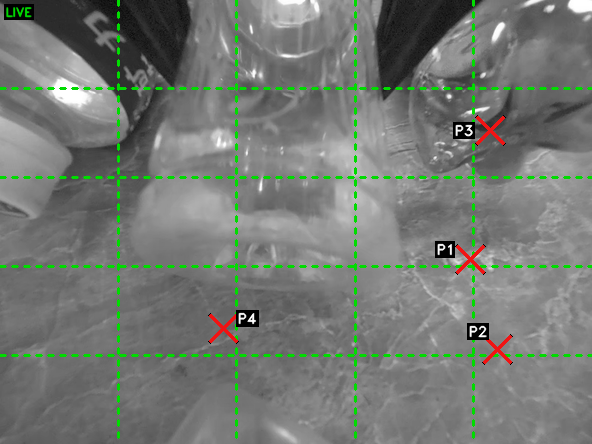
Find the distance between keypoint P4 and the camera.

9.0 cm

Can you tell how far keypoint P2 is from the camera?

9.5 cm

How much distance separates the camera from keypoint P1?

10.7 cm

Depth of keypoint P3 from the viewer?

8.8 cm

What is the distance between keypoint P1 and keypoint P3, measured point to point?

4.8 cm

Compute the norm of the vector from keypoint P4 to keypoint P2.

10.3 cm

